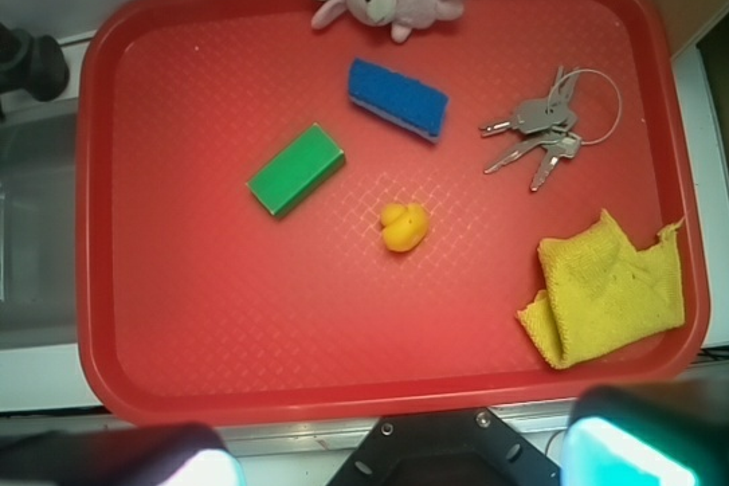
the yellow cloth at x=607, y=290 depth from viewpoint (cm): 27.1
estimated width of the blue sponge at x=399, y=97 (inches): 1.2
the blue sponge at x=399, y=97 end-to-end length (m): 0.070
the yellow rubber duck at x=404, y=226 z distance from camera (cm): 26.4
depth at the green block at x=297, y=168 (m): 0.280
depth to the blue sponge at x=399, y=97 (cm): 28.1
